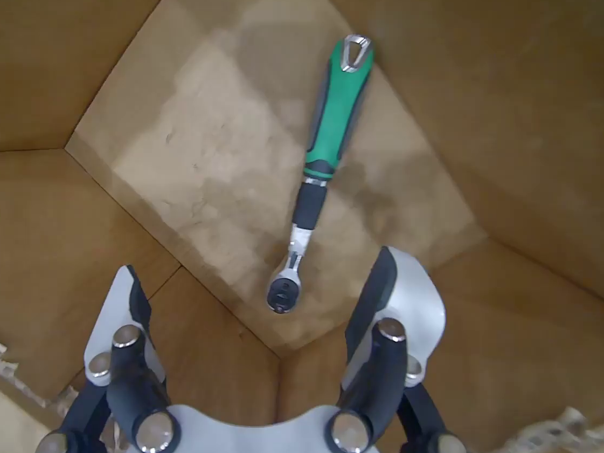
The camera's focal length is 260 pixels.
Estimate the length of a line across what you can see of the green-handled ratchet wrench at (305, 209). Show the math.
Real span ≈ 20.9 cm
Opposite edges: (275, 311), (359, 35)
Span in pixels = sqrt((359 - 275)^2 + (311 - 35)^2) = 288 px
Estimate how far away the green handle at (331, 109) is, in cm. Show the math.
Real span ≈ 2.8 cm
Opposite edges: (316, 105), (356, 117)
Span in pixels = sqrt((356 - 316)^2 + (117 - 105)^2) = 42 px
Depth = focal length * real span / span in pixels = 260 * 2.8 / 42 = 17.3 cm
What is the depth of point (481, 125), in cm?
12.0
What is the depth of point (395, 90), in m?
0.169
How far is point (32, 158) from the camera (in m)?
0.187
